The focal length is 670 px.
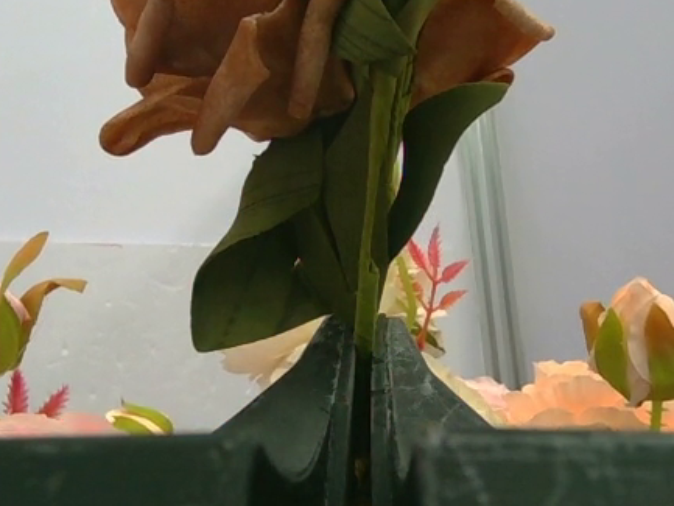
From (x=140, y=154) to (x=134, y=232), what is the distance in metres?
0.063

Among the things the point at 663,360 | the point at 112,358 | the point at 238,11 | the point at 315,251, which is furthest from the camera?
the point at 112,358

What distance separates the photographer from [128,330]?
510 millimetres

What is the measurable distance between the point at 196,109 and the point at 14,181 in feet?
1.369

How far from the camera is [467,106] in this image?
11.6 centimetres

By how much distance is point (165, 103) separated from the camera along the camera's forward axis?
0.119 meters

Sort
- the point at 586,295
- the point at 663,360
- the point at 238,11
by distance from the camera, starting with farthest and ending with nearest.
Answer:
the point at 586,295 → the point at 663,360 → the point at 238,11

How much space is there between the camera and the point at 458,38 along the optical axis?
117 millimetres

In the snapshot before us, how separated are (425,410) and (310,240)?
4.9 centimetres

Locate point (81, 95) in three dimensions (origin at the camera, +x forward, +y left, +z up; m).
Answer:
(0.520, 0.193, 0.120)

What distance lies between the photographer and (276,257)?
0.134 m

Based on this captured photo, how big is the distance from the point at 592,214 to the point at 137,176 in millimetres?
419

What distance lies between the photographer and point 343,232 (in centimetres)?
12.5

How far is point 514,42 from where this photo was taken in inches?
4.69

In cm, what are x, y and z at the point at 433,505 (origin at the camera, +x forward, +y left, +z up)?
(3.3, -0.5, -1.2)

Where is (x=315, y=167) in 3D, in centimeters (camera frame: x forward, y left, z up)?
(12.2, 0.4, 1.5)

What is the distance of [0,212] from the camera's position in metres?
0.474

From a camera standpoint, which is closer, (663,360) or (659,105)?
(663,360)

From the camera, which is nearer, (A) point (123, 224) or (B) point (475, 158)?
(A) point (123, 224)

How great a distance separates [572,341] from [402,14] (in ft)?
1.987

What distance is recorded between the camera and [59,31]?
1.700 feet

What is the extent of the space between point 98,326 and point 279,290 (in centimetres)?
40.0

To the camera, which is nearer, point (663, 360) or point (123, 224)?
point (663, 360)
